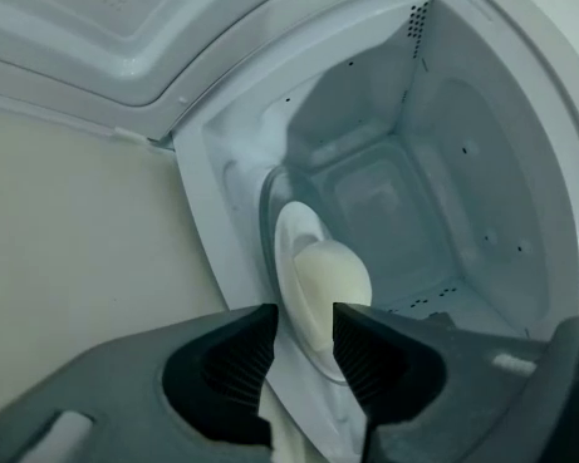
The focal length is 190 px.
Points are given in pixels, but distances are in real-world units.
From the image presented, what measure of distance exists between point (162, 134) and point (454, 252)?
41.0 centimetres

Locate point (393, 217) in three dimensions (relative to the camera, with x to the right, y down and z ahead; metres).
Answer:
(0.184, -0.022, 0.305)

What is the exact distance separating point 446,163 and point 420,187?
0.091 metres

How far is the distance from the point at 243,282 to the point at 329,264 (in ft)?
0.190

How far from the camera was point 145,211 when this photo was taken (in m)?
0.113

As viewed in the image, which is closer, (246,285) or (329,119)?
(246,285)

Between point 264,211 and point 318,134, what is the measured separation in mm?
157

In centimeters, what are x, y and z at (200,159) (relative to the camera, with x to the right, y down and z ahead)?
(-6.2, -4.8, 11.9)

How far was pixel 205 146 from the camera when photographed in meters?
0.117

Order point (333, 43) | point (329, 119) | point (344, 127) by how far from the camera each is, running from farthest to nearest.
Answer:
1. point (344, 127)
2. point (329, 119)
3. point (333, 43)

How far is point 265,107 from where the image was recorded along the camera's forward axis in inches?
4.97

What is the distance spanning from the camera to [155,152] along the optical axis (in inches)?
4.96

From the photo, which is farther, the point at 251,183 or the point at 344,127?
the point at 344,127

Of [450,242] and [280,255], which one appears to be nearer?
[280,255]

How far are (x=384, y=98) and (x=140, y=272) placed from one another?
0.906 feet

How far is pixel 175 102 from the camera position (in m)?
0.091

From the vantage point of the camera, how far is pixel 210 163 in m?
0.118

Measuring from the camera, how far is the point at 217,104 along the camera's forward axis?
0.339 ft

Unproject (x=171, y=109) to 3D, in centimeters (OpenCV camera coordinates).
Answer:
(-7.6, -7.4, 9.5)

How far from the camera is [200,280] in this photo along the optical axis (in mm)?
134

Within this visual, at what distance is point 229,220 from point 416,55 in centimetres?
19.0

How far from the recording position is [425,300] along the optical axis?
0.277 metres

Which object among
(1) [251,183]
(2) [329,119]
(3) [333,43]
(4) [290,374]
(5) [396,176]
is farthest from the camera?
(5) [396,176]
